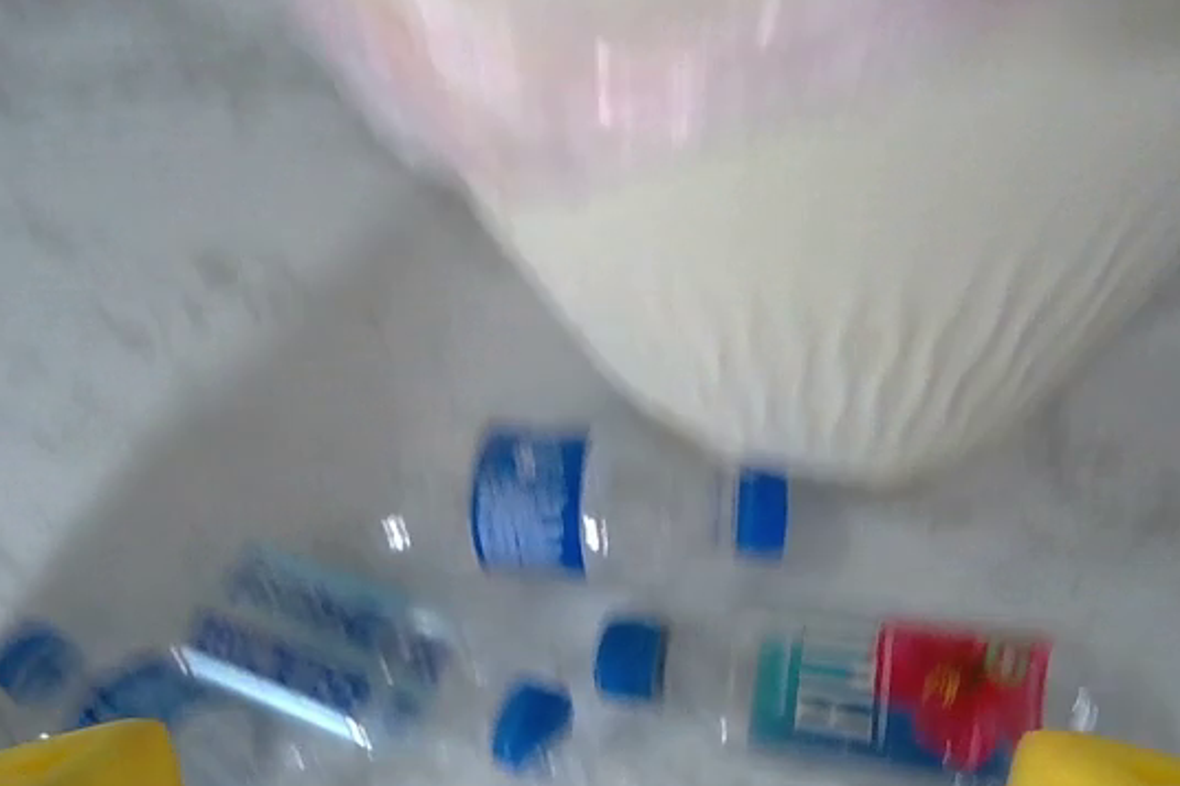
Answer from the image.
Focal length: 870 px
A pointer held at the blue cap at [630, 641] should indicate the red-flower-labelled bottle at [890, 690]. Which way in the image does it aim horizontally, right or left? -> right
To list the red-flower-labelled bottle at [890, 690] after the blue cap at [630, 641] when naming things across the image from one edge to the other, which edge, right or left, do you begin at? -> left
